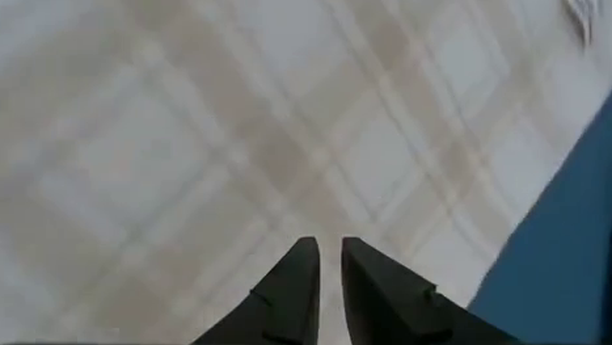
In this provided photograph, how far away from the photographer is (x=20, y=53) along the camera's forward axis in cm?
12.7

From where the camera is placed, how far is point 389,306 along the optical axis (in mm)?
69

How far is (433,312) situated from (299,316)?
0.021 metres

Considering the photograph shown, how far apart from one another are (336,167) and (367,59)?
2.13 inches

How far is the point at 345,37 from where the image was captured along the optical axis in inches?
7.75

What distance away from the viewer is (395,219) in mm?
219

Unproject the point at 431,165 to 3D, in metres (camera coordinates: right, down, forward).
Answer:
(0.068, -0.003, 0.233)

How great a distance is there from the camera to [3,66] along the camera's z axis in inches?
4.90

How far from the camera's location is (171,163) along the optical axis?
0.504 ft

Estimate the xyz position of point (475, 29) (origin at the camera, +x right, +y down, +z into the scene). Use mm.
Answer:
(97, -82, 249)

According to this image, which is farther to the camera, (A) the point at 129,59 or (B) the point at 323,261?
(B) the point at 323,261

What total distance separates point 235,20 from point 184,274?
100mm

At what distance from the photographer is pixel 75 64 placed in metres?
0.135

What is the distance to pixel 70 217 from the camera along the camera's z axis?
0.444 ft

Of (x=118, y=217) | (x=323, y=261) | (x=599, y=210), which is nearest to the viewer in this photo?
(x=118, y=217)

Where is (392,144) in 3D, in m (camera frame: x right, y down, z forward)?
(0.043, -0.014, 0.216)

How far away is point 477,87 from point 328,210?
127 mm

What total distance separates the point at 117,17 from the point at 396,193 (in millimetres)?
148

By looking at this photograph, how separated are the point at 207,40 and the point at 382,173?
10.4cm

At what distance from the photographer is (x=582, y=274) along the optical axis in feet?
1.091

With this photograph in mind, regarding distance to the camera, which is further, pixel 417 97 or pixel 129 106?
pixel 417 97

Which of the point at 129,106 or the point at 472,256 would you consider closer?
the point at 129,106

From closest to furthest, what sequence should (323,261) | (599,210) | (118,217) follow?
1. (118,217)
2. (323,261)
3. (599,210)
